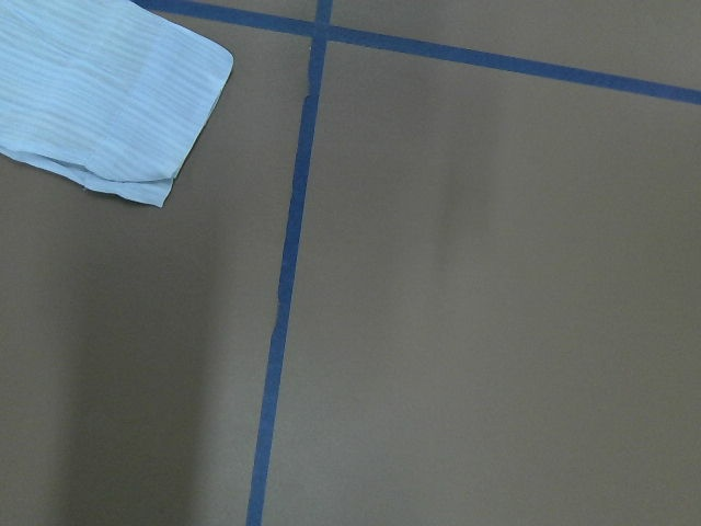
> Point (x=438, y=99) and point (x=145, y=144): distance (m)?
Estimated: 0.197 m.
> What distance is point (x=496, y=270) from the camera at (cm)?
Its depth is about 35.4 cm.
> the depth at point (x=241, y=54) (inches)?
Estimated at 13.2 in.
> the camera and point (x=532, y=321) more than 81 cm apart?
no
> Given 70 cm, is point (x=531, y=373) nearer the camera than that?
yes
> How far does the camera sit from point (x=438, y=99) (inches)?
About 13.7 in.
